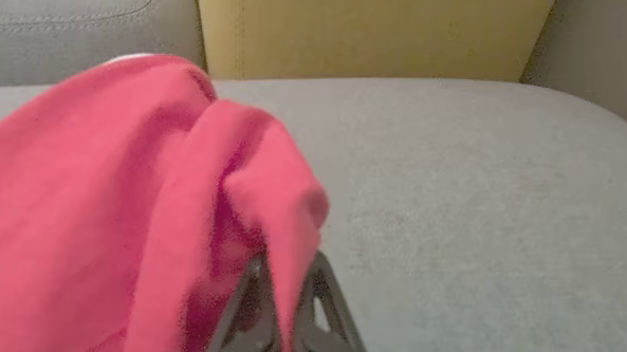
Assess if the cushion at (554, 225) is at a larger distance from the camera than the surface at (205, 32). No.
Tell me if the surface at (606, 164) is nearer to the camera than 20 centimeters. No.
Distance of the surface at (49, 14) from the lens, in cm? About 45.5 centimeters from the camera.
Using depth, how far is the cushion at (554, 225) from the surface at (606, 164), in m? roughly 0.081 meters
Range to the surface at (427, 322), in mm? Its depth is about 199 millimeters.
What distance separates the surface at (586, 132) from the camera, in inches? 13.3 inches.
